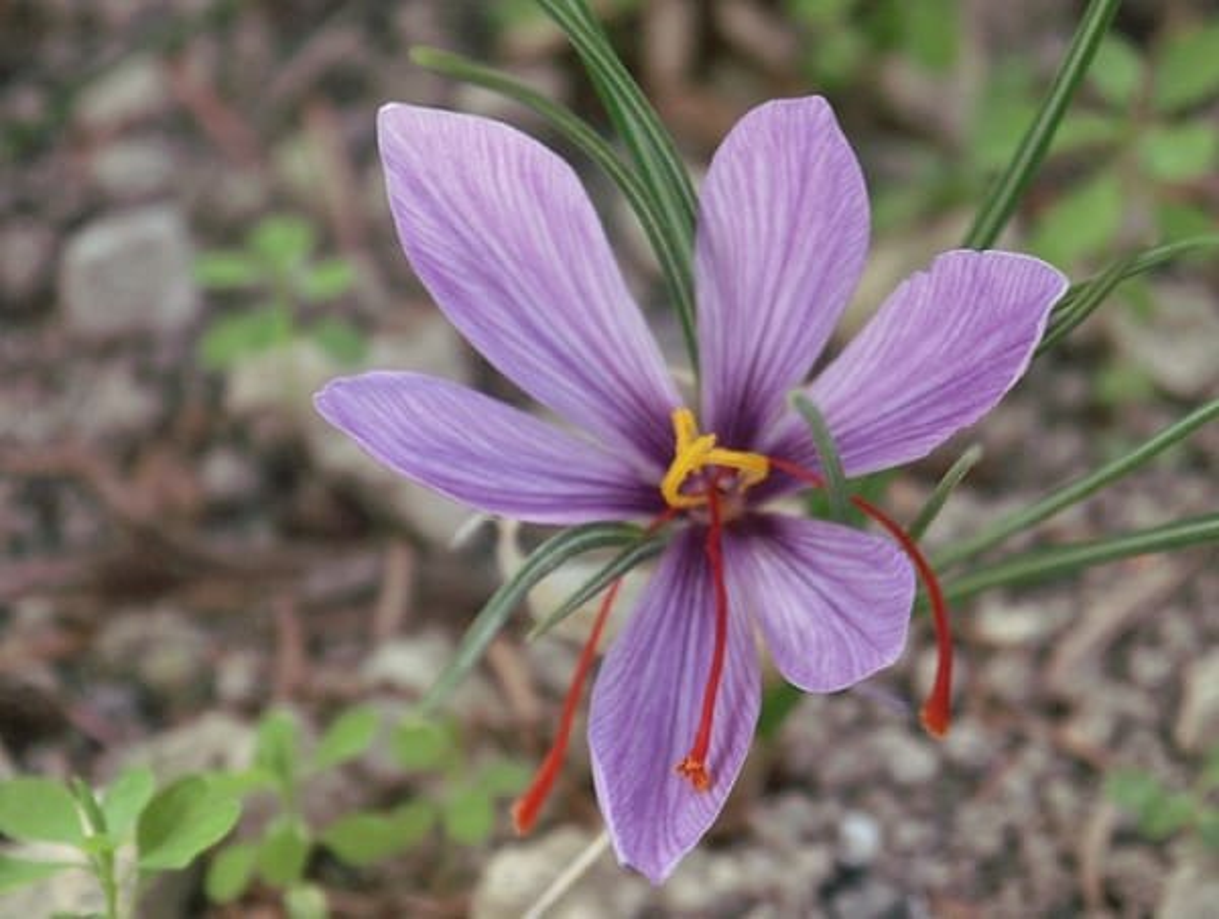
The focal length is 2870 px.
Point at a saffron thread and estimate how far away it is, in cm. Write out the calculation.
Pixel: (718, 655)
Endpoints: (701, 789), (718, 472)
Span in the image = sqrt((718 - 701)^2 + (789 - 472)^2) = 317 px
Actual span: about 2.5 cm
Distance from the camera = focal length * actual span / span in the image = 2870 * 2.5 / 317 = 22.6 cm
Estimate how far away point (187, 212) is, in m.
0.370
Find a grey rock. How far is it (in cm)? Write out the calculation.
Pixel: (129, 275)
Endpoints: (66, 312), (189, 242)
Span in the image = sqrt((189 - 66)^2 + (312 - 242)^2) = 142 px
Actual span: about 1.8 cm
Distance from the camera = focal length * actual span / span in the image = 2870 * 1.8 / 142 = 36.4 cm
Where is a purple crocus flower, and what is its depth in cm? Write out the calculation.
Pixel: (671, 452)
Endpoints: (512, 129), (811, 690)
Span in the image = sqrt((811 - 512)^2 + (690 - 129)^2) = 636 px
Actual span: about 5.2 cm
Distance from the camera = focal length * actual span / span in the image = 2870 * 5.2 / 636 = 23.5 cm
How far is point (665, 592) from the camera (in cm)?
24.2
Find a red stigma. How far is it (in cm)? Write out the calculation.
Pixel: (565, 720)
Endpoints: (521, 834), (671, 509)
Span in the image = sqrt((671 - 521)^2 + (834 - 509)^2) = 358 px
Actual span: about 3.0 cm
Distance from the camera = focal length * actual span / span in the image = 2870 * 3.0 / 358 = 24.1 cm
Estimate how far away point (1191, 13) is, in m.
0.383
